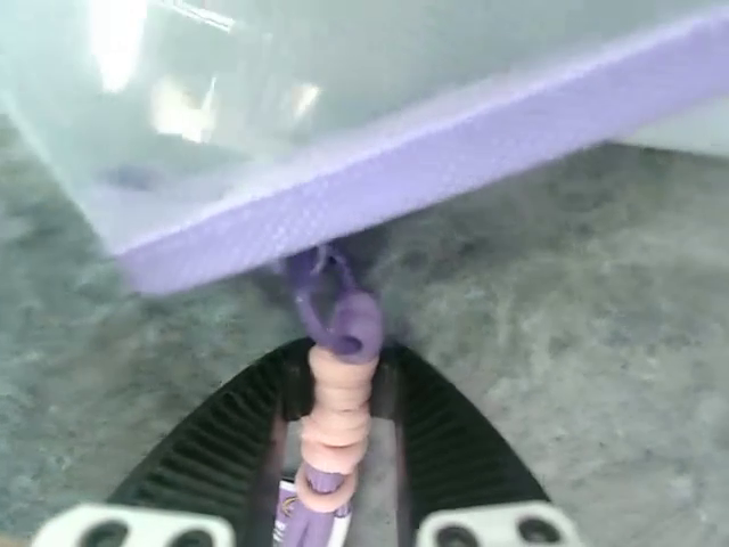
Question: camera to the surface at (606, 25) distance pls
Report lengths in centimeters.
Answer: 9 centimeters

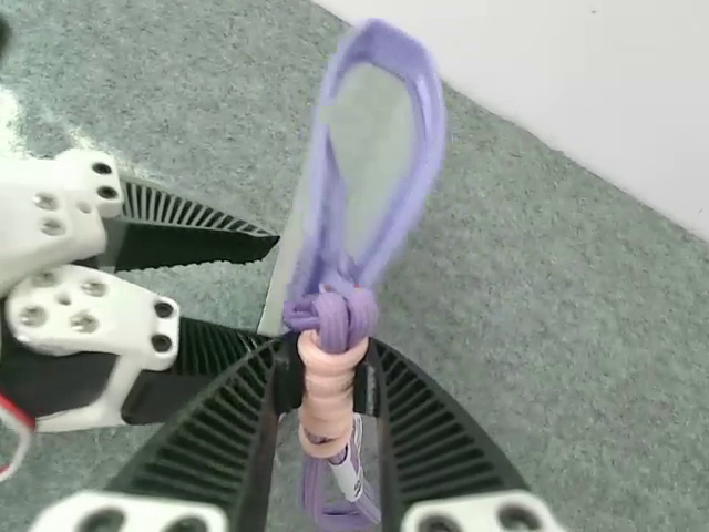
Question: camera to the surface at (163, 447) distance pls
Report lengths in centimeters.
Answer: 8 centimeters

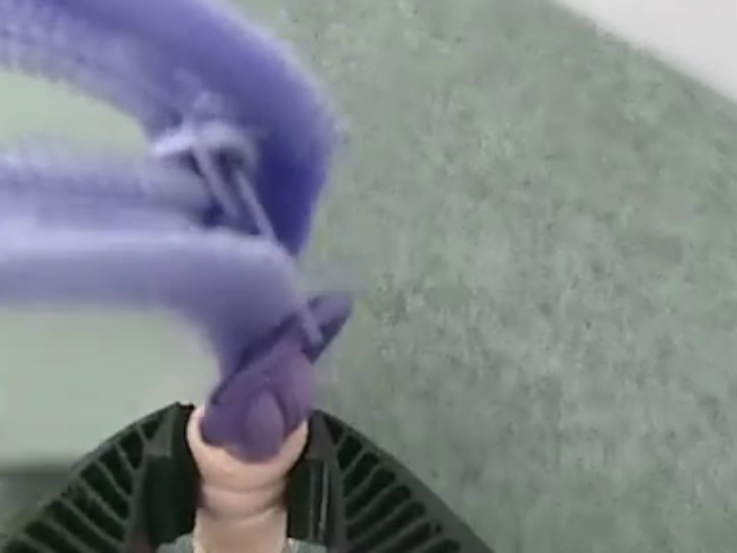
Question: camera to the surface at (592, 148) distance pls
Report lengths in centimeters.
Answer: 34 centimeters

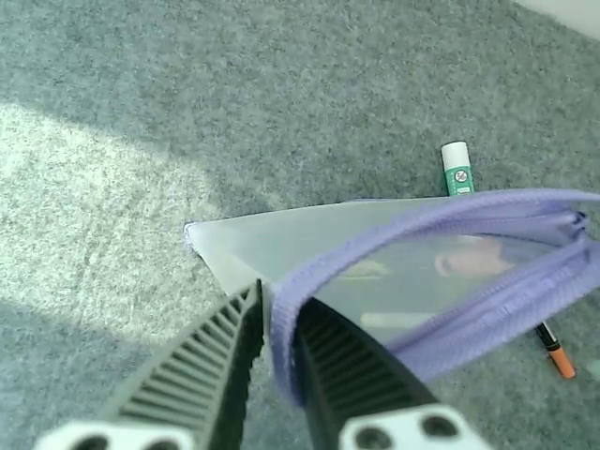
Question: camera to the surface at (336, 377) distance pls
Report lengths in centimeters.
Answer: 9 centimeters

